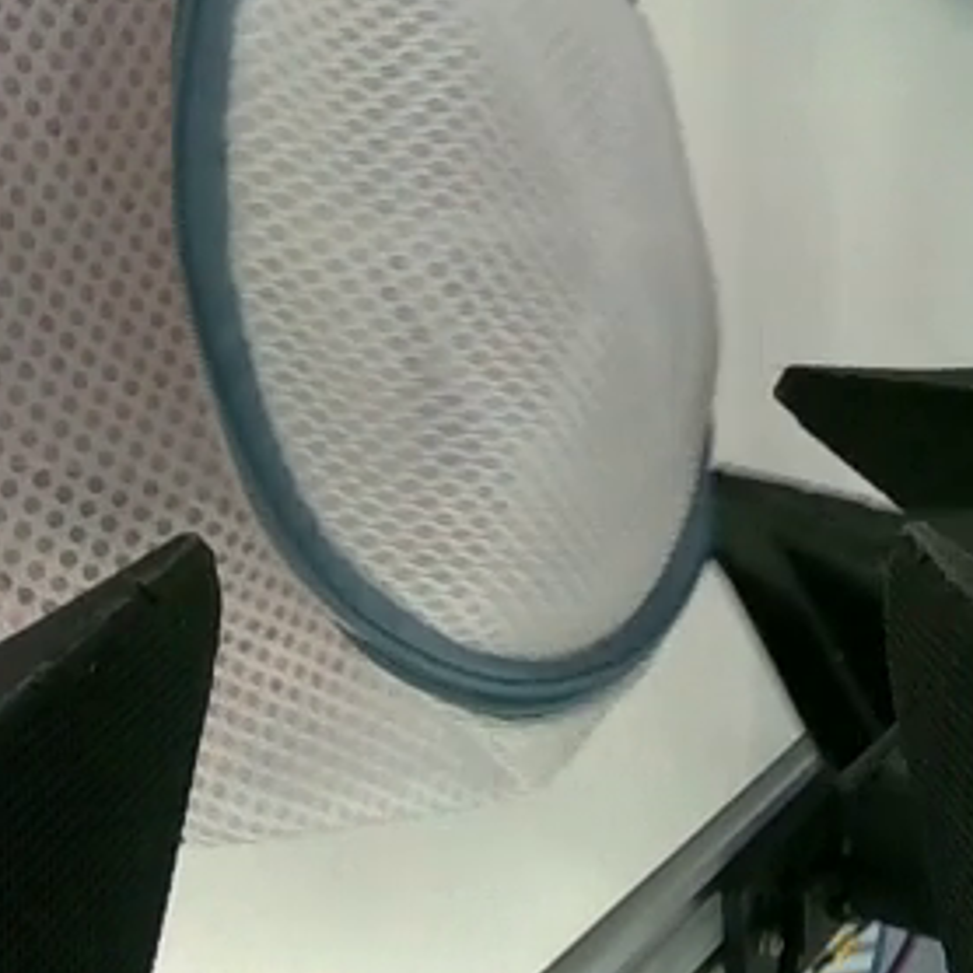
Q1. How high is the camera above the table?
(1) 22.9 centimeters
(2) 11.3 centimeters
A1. (1)

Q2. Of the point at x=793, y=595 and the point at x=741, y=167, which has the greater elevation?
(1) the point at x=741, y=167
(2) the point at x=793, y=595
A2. (2)

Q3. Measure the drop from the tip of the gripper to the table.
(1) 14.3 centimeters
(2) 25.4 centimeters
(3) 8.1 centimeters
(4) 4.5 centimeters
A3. (1)

